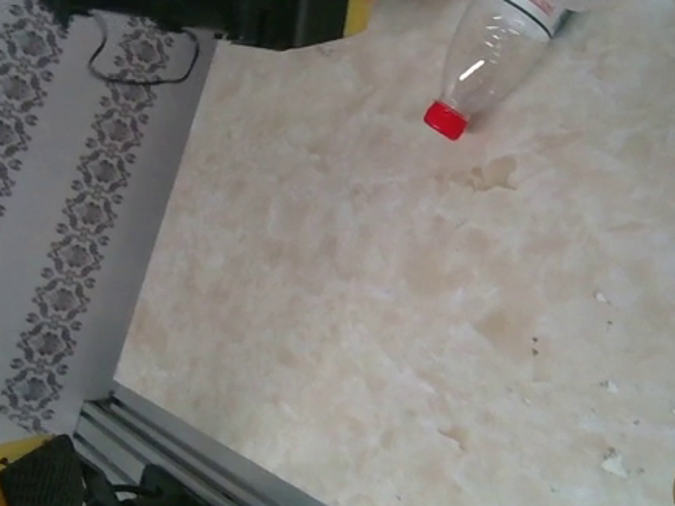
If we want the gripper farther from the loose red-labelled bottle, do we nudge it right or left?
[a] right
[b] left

[b] left

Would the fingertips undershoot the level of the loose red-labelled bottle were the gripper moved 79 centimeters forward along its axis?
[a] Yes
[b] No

[b] No

